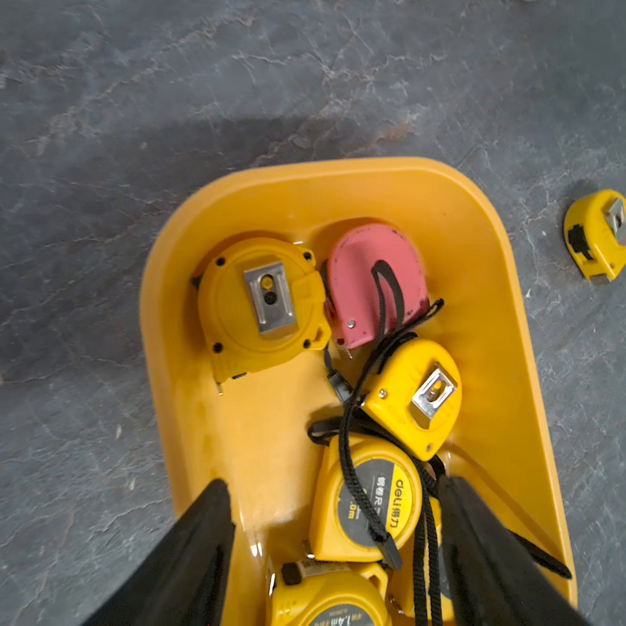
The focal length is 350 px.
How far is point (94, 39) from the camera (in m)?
0.175
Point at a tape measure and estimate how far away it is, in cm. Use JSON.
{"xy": [262, 296], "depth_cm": 16.1}
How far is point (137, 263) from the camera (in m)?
0.175
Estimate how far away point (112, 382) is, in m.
0.168
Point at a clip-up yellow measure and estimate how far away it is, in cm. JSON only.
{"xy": [599, 225], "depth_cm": 25.7}
